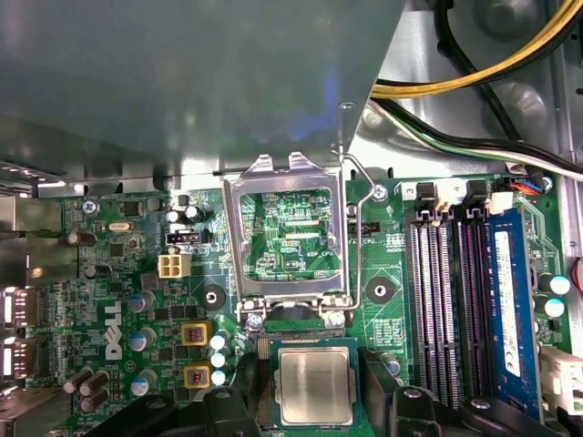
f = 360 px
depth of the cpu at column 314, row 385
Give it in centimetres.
Estimated at 15 cm.
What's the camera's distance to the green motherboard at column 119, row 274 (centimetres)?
Depth: 16 cm.
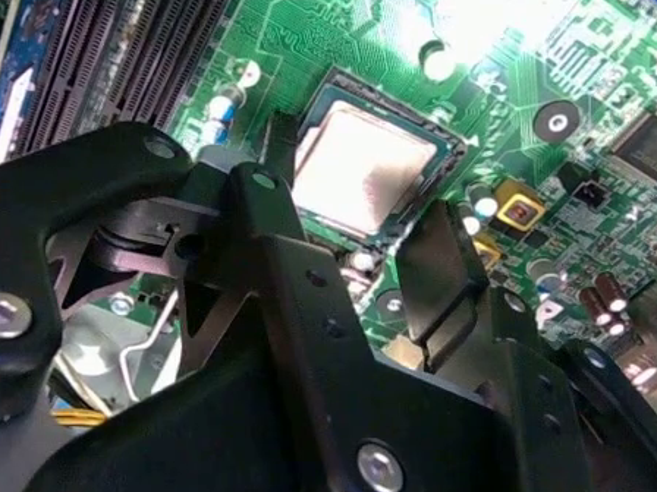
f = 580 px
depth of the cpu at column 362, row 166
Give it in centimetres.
Estimated at 15 cm.
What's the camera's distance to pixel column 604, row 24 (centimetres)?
Depth: 14 cm.
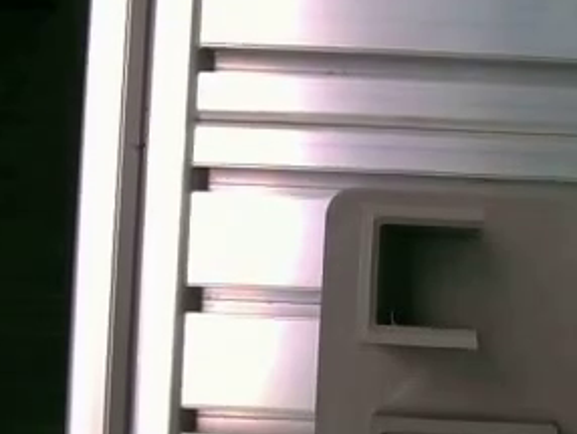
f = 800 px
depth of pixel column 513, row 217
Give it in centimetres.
Estimated at 25 cm.
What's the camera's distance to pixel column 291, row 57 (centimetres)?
Depth: 27 cm.
